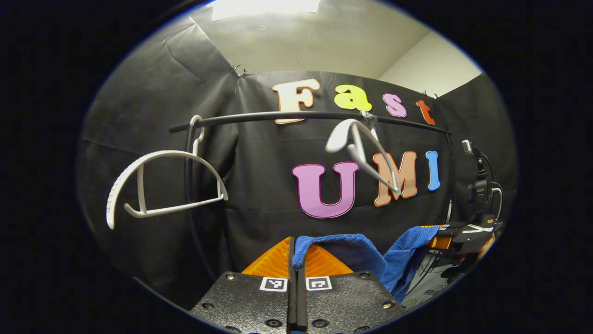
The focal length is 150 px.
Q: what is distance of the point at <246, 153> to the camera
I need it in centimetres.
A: Depth: 64.7 centimeters.
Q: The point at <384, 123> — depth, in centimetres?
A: The camera is 68.6 centimeters from the point at <384, 123>.
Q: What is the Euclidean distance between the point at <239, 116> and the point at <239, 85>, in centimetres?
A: About 69.4 centimeters.
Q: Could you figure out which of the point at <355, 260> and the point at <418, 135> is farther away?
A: the point at <418, 135>
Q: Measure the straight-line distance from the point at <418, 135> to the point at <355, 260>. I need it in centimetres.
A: The distance is about 98.9 centimeters.
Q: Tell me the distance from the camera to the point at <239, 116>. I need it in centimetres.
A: Approximately 23.7 centimeters.
